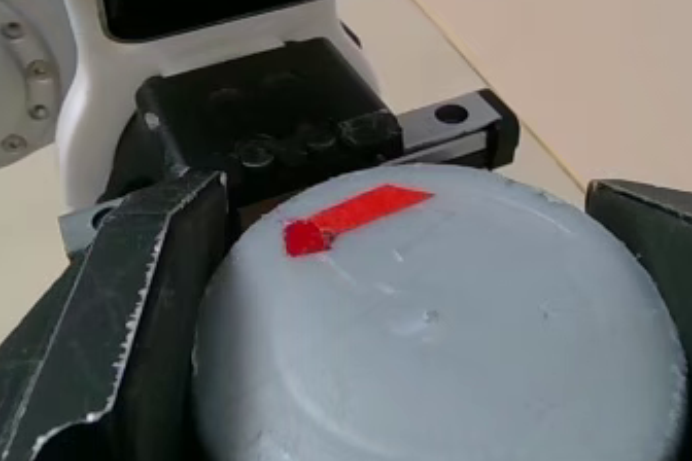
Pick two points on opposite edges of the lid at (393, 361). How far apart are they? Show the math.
Actual size ≈ 4.5 cm
Edges: (195, 354), (685, 372)
Size in pixels = √((685 − 195)² + (372 − 354)²) = 490 px
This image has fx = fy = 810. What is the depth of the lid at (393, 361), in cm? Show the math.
Distance = focal length × actual size / size in pixels = 810 × 4.5 / 490 = 7.4 cm
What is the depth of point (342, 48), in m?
0.151
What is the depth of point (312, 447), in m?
0.067
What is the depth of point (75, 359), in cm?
6.2
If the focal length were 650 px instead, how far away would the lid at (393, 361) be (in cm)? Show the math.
Distance = focal length × actual size / size in pixels = 650 × 4.5 / 490 = 6.0 cm
